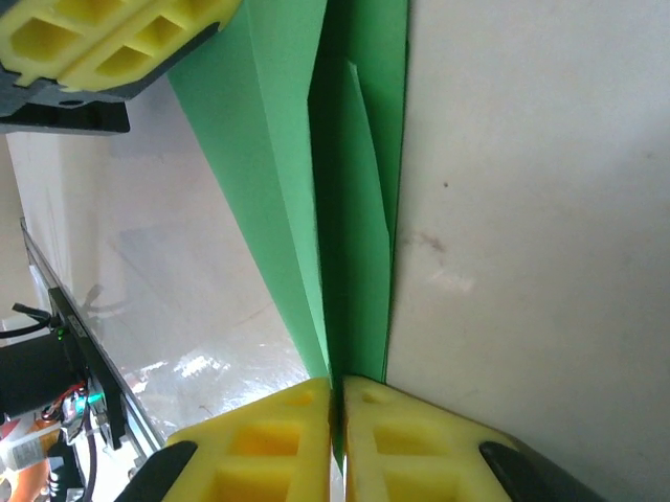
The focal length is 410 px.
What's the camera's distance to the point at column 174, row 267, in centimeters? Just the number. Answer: 16.5
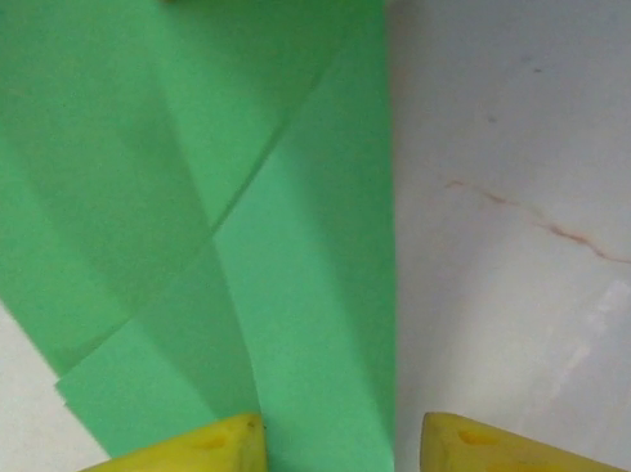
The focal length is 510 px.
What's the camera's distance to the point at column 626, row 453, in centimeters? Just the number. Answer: 10.2
